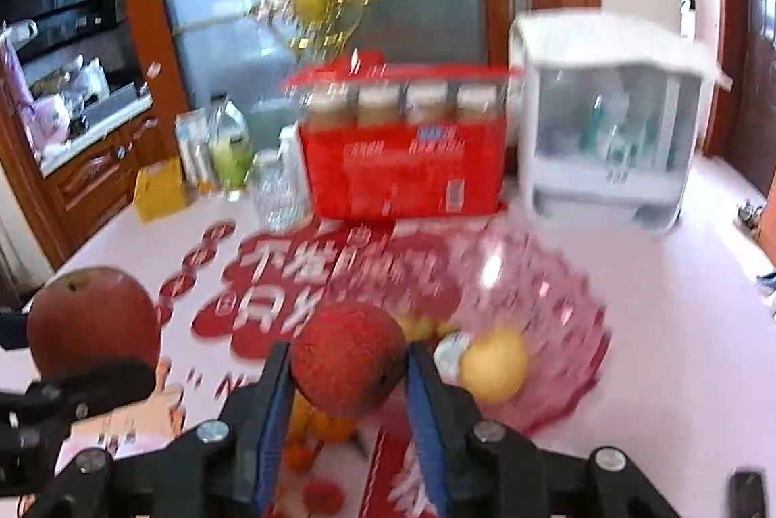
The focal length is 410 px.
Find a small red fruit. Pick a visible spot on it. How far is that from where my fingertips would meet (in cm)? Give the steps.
Where the fingertips would meet: pixel (352, 359), depth ≈ 12.9 cm
Small red fruit: pixel (348, 351), depth ≈ 10.6 cm
Forward = object depth − fingertip depth = 10.6 − 12.9 = -2.3 cm
Right of the fingertips ≈ -0.1 cm
Down from the fingertips ≈ -0.9 cm
Straight-line distance = √(forward² + right² + down²) = √((-2.3)² + (-0.1)² + (-0.9)²) = 2.5 cm
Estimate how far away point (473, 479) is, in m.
0.066
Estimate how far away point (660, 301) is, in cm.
40.3
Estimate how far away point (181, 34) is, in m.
0.711
